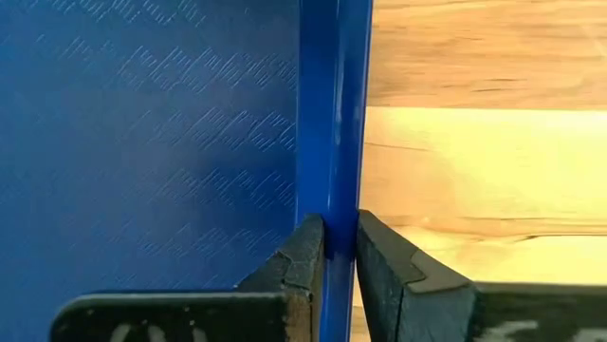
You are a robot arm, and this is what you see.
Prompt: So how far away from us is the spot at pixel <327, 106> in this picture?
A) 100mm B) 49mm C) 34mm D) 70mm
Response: A)

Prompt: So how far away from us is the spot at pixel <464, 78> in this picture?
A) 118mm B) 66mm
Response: A)

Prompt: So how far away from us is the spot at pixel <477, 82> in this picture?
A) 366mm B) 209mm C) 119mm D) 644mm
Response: C)

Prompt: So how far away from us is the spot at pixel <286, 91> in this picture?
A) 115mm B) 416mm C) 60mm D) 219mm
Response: A)

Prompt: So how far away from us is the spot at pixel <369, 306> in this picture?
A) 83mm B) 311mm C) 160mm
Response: A)

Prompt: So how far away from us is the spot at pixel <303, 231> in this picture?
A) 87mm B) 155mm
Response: A)

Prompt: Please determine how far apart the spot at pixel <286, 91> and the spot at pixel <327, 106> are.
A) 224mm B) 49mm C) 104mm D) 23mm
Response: D)

